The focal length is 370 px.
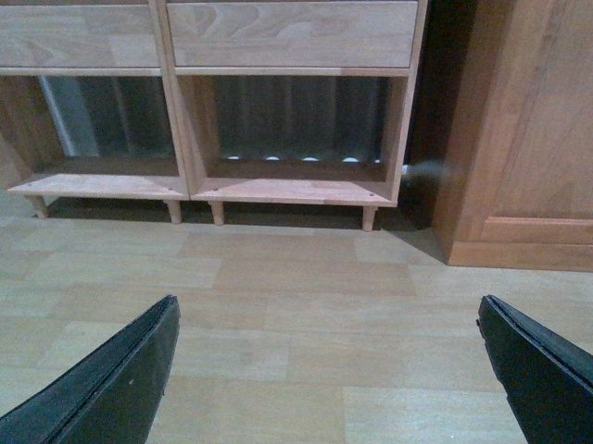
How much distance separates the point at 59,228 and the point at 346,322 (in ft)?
2.932

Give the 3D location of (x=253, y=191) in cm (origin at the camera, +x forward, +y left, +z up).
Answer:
(113.8, 13.2, 10.8)

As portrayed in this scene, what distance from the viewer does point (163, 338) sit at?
0.090m

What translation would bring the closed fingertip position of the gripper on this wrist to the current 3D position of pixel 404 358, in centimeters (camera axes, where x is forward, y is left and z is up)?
(62.4, -20.5, -23.9)

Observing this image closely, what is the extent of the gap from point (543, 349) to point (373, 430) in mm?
616

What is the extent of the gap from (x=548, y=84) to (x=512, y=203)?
284mm

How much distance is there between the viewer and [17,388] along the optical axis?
2.177ft

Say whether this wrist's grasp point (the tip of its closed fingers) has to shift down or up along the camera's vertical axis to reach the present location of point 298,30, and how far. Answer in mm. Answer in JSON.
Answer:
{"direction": "up", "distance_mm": 474}

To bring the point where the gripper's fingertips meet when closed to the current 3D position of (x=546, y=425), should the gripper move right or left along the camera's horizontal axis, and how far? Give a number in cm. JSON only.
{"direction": "right", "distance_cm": 4.5}

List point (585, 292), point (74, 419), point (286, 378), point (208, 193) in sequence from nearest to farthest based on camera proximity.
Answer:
point (74, 419), point (286, 378), point (585, 292), point (208, 193)

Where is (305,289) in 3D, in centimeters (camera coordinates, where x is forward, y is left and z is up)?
(89.0, -2.1, -15.5)

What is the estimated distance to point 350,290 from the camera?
886 mm

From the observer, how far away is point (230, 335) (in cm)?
77.7

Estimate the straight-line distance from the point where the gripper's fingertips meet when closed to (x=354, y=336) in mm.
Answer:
715

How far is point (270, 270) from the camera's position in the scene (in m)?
0.946

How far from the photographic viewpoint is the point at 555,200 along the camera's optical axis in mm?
903

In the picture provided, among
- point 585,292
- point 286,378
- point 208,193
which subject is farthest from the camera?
point 208,193

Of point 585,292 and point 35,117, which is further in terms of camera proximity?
point 35,117

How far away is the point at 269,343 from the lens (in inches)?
29.90

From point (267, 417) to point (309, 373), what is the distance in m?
0.115

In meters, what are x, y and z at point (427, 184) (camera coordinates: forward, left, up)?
(1.088, -0.388, 0.123)

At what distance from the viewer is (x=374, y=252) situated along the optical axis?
39.30 inches

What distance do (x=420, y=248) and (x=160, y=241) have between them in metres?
0.726

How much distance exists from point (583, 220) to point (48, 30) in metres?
1.402

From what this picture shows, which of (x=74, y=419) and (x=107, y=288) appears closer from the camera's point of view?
(x=74, y=419)

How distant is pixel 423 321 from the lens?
0.808 meters
